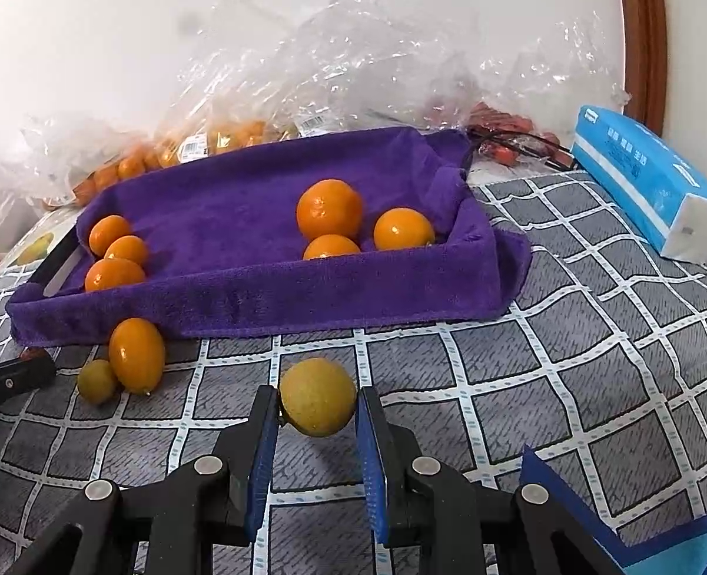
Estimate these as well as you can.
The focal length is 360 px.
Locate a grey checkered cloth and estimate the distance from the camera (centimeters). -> x=605, y=352, 13.9 centimeters
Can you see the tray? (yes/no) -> Yes.
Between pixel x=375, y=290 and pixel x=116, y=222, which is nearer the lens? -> pixel x=375, y=290
